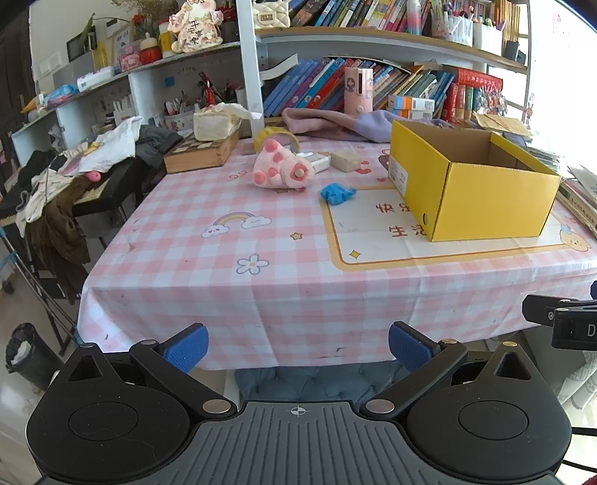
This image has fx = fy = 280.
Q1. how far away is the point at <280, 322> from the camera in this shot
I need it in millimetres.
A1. 351

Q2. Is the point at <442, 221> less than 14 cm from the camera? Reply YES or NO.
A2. NO

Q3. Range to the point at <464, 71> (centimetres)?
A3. 67.3

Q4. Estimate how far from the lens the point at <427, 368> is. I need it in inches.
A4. 3.0

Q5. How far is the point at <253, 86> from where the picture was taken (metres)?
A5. 0.660

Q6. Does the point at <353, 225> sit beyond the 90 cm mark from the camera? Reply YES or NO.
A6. NO

